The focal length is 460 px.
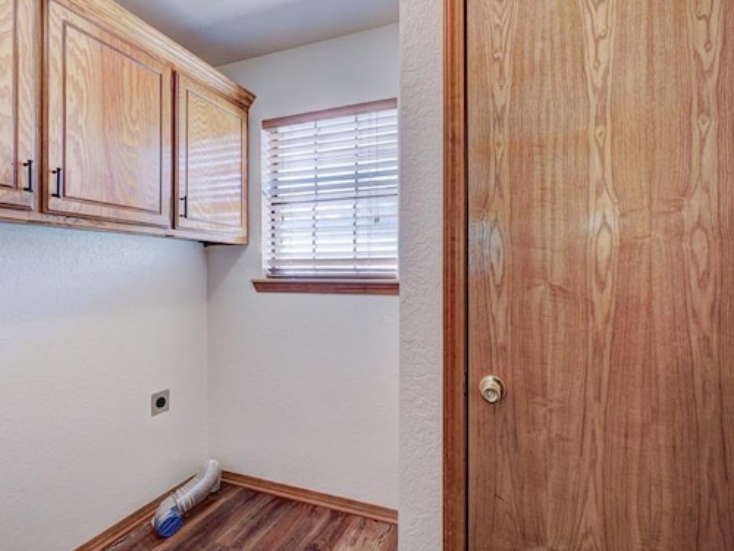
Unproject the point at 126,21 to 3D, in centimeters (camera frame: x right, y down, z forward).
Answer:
(-89, -94, 167)

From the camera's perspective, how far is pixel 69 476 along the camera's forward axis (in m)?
1.81

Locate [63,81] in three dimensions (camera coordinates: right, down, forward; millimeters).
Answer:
(-973, -621, 1441)

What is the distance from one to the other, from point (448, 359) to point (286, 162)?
65.3 inches

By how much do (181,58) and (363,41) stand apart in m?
0.85

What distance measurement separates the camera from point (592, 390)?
1.04 m

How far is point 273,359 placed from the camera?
2.42 meters

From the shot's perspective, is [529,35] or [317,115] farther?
[317,115]

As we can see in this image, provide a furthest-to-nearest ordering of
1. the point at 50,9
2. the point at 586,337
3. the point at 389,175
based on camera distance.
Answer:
the point at 389,175
the point at 50,9
the point at 586,337

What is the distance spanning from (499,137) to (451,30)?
0.93 ft

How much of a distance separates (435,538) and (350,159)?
1696 mm

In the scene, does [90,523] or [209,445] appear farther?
[209,445]

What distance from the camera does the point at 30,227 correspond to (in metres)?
1.67

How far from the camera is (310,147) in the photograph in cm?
237

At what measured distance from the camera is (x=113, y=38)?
64.3 inches

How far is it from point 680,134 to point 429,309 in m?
0.65

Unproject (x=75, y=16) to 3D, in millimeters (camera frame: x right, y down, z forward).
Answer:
(-964, -854, 1488)

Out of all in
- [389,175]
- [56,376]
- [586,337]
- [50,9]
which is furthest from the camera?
[389,175]

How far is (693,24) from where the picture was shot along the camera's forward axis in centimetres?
97

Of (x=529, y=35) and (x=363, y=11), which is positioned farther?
(x=363, y=11)

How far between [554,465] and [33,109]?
1.74m

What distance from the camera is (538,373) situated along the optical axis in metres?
1.08

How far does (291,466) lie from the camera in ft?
7.87
